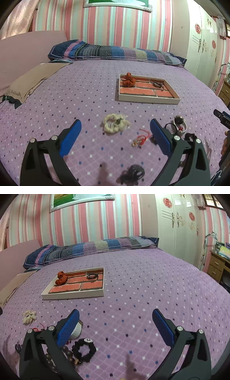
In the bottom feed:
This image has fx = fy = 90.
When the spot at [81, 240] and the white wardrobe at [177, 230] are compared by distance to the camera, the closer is the white wardrobe at [177, 230].
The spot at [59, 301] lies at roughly 339 mm from the camera.
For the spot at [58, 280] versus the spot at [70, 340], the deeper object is the spot at [58, 280].
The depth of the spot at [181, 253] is 1310 mm.
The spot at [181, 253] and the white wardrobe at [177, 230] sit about 488 mm from each other.
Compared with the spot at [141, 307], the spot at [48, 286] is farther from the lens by 106 mm.
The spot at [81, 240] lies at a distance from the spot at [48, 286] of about 1431 mm.
